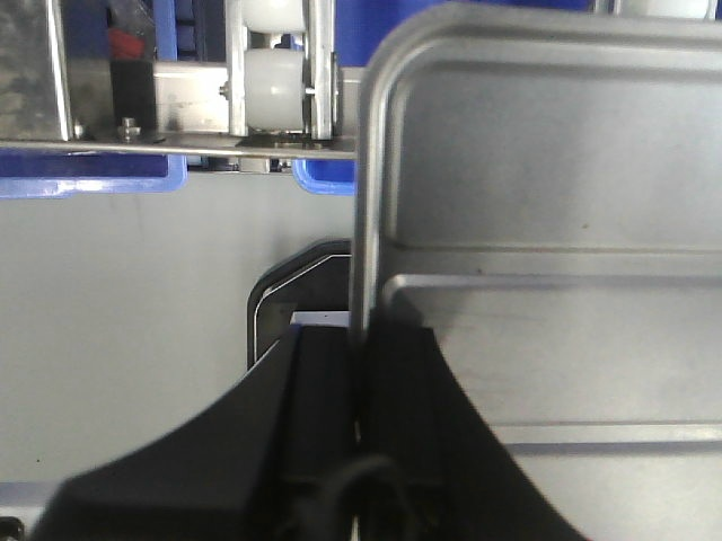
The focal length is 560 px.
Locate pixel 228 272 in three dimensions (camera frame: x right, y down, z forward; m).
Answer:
(-0.205, 0.041, 0.945)

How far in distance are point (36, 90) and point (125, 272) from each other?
71.4cm

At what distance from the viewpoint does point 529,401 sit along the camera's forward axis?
0.131 m

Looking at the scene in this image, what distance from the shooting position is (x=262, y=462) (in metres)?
0.066

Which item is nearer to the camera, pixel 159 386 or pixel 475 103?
pixel 475 103

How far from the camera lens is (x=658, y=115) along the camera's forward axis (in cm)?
11.9

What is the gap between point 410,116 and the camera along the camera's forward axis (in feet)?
0.371

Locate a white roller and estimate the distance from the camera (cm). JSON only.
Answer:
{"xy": [272, 73], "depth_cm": 22.2}

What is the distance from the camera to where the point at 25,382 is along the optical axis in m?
1.131

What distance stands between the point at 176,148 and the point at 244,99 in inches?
1.32

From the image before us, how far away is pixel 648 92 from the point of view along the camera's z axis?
11.7 cm

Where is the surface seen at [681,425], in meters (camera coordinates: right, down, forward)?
(0.084, 0.045, 0.142)

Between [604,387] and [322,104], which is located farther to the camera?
[322,104]

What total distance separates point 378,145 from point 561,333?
0.190 ft

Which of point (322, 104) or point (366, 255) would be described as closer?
point (366, 255)

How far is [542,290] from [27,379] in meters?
1.241

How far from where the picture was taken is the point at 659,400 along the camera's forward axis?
0.136m

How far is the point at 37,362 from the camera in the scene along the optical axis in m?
1.060
